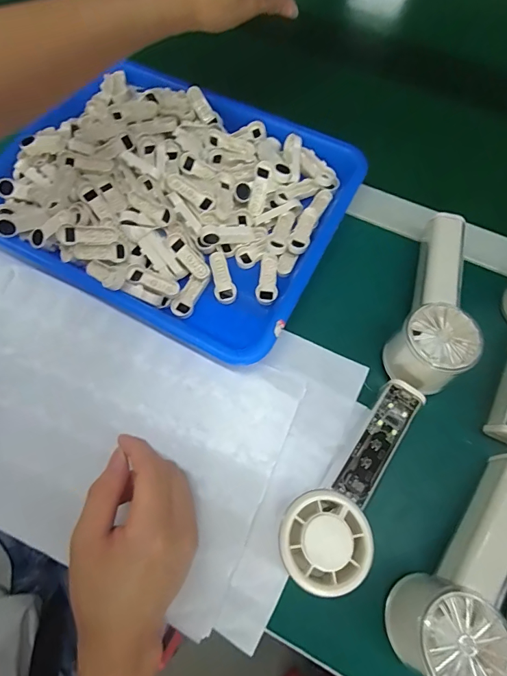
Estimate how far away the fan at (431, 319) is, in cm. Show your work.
Edges: (463, 218), (404, 382)
Physical span ≈ 14.6 cm
Apparent span = √((463 - 404)² + (382 - 218)²) = 174 px
Focal length ≈ 390 px
Depth = focal length · physical span / apparent span = 390 · 14.6 / 174 = 32.7 cm
